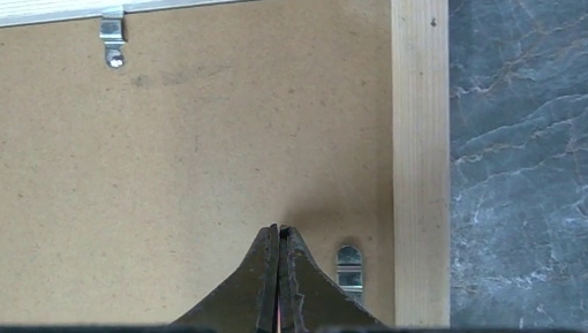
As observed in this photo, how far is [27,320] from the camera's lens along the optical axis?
18.2cm

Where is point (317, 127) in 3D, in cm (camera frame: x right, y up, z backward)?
(0.7, 1.2, -15.5)

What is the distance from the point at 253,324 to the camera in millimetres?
77

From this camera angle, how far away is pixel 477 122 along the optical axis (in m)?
0.152

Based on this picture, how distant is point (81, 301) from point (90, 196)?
0.127ft

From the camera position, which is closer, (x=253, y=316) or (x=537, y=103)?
(x=253, y=316)

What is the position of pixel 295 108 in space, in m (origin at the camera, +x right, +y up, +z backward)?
(0.000, 0.018, -0.155)

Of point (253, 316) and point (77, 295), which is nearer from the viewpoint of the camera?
point (253, 316)

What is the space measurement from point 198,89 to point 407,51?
66 mm

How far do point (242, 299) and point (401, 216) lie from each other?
7.2cm

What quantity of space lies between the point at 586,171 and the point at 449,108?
0.043 m

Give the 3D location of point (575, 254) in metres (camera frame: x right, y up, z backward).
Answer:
(0.085, -0.026, -0.150)

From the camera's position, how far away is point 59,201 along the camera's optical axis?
17.5cm

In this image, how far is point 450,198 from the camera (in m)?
0.145

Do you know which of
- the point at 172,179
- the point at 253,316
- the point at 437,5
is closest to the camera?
the point at 253,316

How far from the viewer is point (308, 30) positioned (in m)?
0.152

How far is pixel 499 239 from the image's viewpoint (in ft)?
0.505

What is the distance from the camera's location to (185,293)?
0.168 meters

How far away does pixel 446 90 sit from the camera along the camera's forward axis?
14.1 centimetres

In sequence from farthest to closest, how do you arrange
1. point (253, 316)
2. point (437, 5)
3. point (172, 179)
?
point (172, 179) > point (437, 5) > point (253, 316)

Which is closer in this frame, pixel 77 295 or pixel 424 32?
pixel 424 32

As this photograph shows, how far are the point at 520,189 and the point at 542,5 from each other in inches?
2.12

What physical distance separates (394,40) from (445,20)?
0.048 ft
